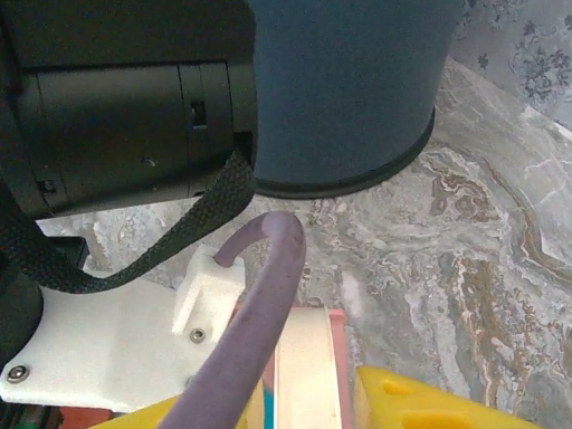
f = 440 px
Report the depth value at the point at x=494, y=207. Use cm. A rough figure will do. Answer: Around 32 cm.
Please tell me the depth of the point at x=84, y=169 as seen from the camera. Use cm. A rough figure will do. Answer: 10 cm.
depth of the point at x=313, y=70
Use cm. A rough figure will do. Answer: Around 25 cm.
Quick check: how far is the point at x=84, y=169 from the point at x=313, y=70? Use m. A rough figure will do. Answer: 0.18 m or so.
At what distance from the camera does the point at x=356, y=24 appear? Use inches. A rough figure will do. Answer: It's roughly 9 in from the lens.
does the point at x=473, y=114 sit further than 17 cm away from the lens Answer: yes
